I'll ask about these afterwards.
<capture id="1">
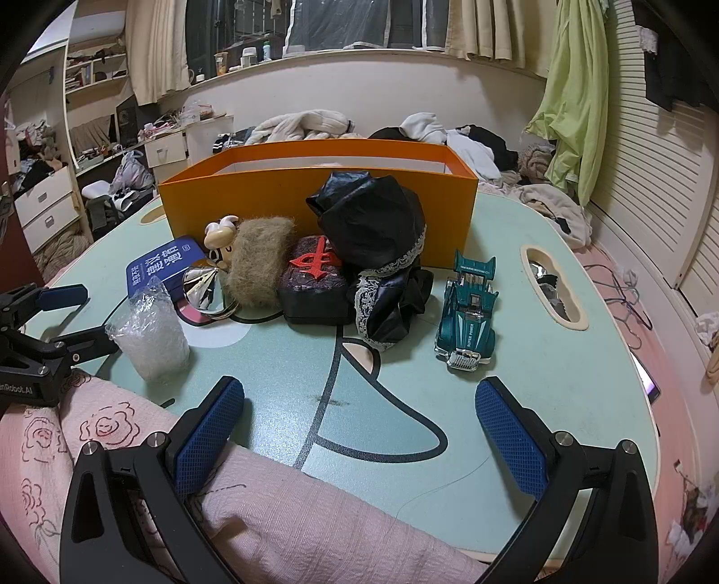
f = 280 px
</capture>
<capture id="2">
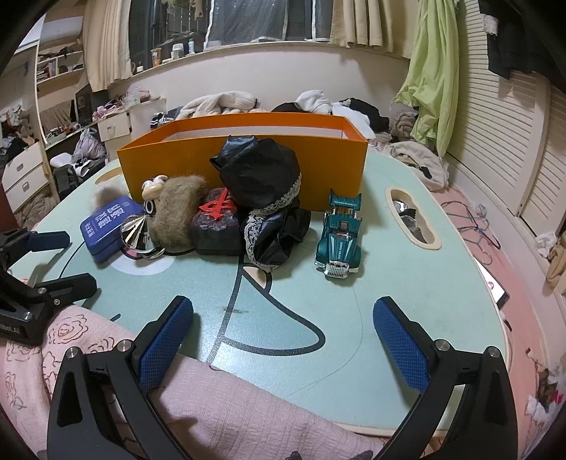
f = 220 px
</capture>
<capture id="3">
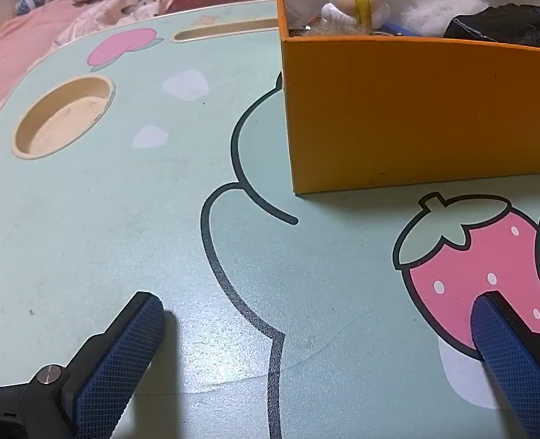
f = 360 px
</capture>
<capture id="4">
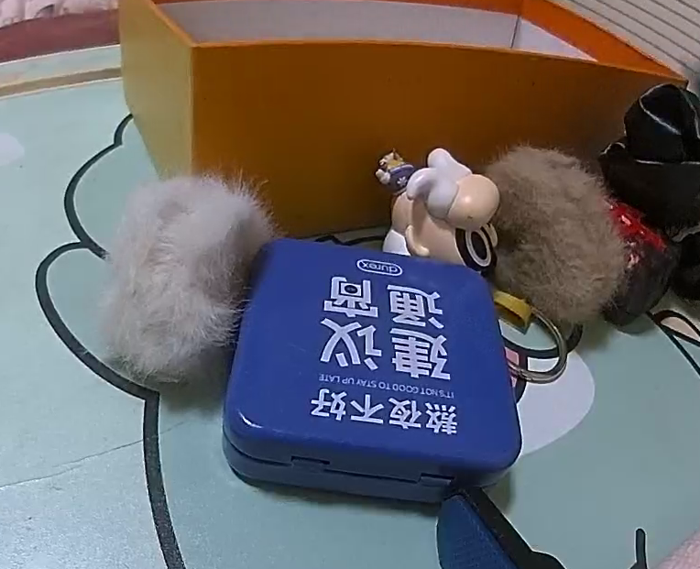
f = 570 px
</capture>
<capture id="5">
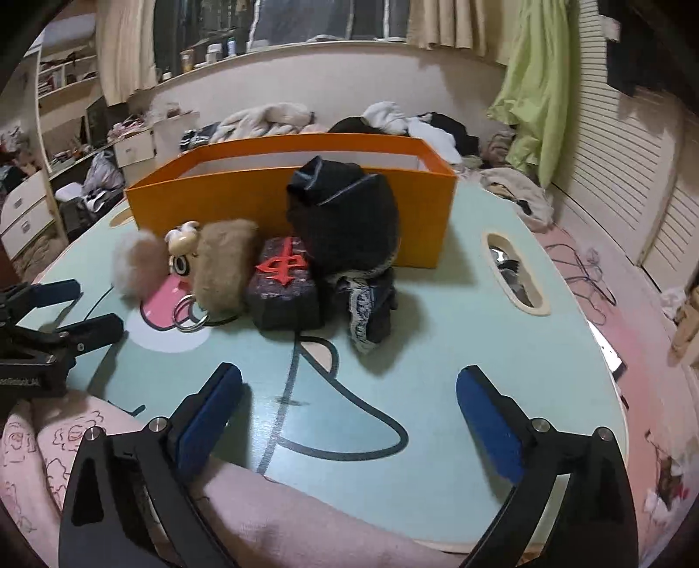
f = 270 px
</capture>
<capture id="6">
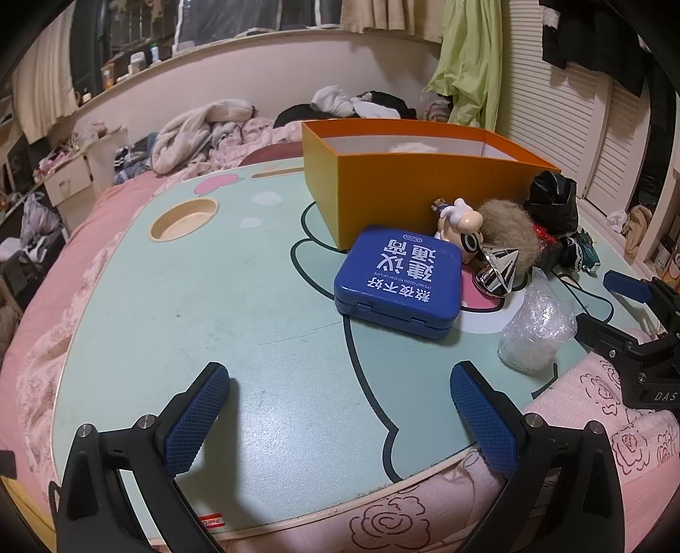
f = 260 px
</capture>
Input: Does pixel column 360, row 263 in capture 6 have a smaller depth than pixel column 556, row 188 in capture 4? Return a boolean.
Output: true
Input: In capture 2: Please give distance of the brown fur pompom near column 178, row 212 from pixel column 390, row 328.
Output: 145 millimetres
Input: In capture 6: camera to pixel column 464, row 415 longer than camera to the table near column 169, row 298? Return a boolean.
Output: false
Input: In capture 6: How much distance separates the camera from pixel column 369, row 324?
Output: 138 millimetres
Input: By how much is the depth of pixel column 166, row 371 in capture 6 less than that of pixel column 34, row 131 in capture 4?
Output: 98 millimetres
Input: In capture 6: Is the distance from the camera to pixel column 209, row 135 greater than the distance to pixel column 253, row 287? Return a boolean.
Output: true
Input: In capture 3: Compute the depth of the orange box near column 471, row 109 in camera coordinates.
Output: 106 millimetres
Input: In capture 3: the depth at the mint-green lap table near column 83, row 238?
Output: 146 millimetres
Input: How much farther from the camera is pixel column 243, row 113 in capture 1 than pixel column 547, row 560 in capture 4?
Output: 1184 millimetres
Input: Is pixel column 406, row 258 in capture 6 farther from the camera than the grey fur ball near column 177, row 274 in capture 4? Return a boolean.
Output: true
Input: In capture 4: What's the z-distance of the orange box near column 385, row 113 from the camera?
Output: 161 millimetres
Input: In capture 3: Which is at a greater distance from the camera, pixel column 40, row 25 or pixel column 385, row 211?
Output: pixel column 40, row 25
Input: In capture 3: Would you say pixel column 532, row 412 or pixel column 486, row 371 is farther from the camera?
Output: pixel column 486, row 371
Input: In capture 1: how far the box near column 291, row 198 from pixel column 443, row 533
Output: 192 millimetres
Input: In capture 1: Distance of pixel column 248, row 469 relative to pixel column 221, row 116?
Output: 1803 millimetres
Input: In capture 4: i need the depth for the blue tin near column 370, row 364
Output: 117 millimetres
